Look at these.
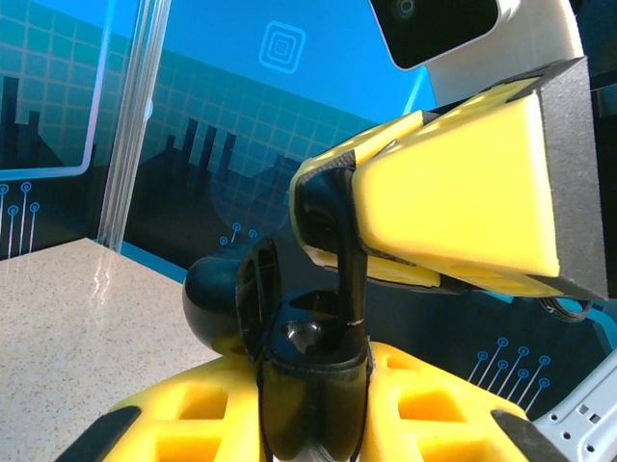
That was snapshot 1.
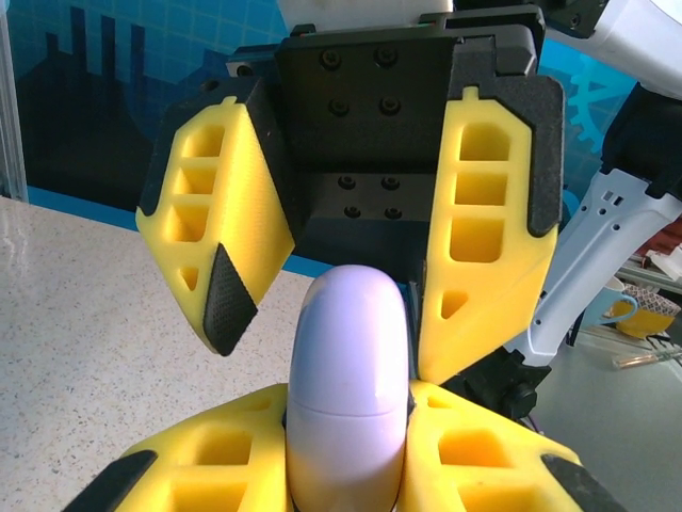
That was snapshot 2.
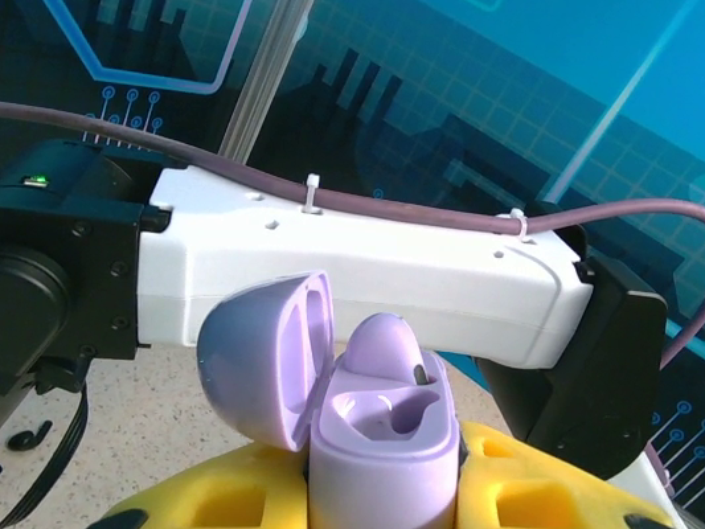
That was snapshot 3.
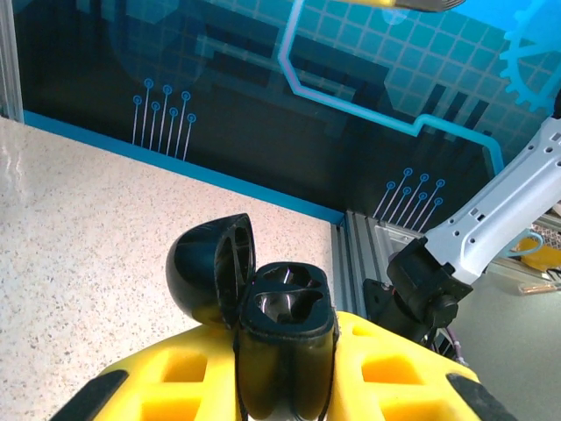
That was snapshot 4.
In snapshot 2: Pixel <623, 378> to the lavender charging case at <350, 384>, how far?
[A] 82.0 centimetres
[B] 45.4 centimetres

[A]

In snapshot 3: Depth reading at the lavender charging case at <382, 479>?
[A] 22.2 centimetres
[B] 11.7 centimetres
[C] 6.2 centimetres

[C]

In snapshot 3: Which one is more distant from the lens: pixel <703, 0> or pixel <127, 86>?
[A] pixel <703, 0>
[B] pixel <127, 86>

[B]

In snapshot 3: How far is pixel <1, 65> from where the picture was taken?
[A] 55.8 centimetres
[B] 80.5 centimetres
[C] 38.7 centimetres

[A]

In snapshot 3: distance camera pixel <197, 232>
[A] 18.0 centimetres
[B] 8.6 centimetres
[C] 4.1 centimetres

[A]

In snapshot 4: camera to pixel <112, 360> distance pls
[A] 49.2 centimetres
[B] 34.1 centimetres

[B]

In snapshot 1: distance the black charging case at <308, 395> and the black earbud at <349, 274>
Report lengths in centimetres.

2.4 centimetres

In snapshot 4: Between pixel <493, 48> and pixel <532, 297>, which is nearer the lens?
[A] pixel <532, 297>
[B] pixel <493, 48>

[B]

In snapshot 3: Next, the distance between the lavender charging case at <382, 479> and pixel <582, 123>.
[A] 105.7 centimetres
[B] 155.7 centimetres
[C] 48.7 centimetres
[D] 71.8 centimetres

[D]

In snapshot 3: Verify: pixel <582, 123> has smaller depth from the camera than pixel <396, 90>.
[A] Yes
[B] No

[A]

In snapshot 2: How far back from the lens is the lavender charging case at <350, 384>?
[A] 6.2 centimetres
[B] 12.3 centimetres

[A]

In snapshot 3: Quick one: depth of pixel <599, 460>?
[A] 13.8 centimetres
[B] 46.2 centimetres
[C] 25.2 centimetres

[C]

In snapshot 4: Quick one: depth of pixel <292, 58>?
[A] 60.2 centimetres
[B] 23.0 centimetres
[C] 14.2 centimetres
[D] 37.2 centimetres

[A]

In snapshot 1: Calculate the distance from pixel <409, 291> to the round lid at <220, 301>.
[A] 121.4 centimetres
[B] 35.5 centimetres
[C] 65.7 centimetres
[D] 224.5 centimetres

[C]

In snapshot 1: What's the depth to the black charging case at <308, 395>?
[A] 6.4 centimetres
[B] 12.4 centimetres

[A]

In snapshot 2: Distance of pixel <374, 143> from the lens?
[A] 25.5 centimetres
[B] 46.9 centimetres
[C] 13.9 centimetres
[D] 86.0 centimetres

[C]

